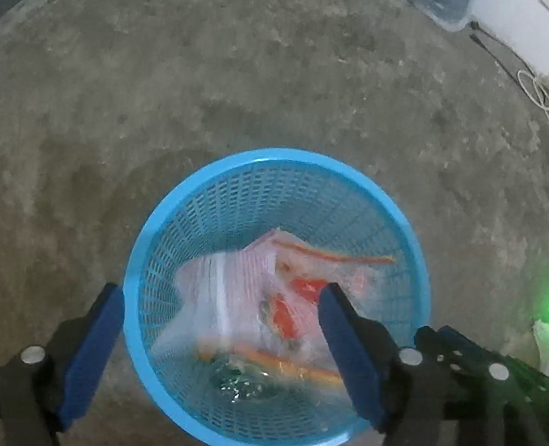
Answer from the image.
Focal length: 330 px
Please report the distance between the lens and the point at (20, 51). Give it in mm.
421 millimetres
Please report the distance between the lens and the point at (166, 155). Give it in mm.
422 millimetres
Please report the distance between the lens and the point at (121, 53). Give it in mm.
456 millimetres
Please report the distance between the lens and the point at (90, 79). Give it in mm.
432 millimetres
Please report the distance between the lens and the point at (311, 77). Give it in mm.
507 millimetres
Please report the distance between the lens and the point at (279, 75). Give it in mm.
496 millimetres
